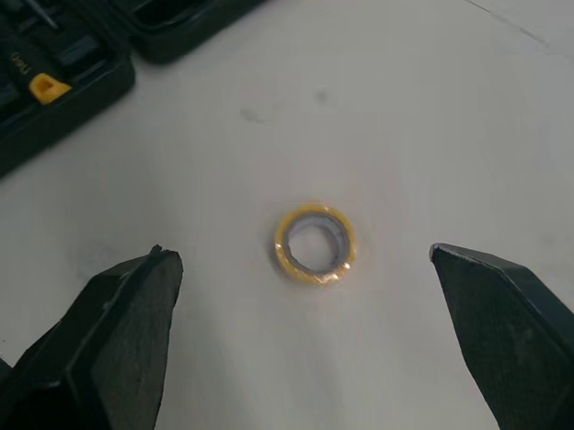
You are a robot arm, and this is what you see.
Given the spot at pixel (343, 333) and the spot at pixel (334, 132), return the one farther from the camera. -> the spot at pixel (334, 132)
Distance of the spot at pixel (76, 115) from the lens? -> about 20.6 centimeters
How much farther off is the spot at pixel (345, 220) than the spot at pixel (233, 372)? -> about 2.4 centimeters
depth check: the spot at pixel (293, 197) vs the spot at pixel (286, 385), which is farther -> the spot at pixel (293, 197)
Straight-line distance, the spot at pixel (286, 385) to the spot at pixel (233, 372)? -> about 2.5 centimeters
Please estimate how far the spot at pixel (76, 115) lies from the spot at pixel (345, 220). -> about 16.4 centimeters
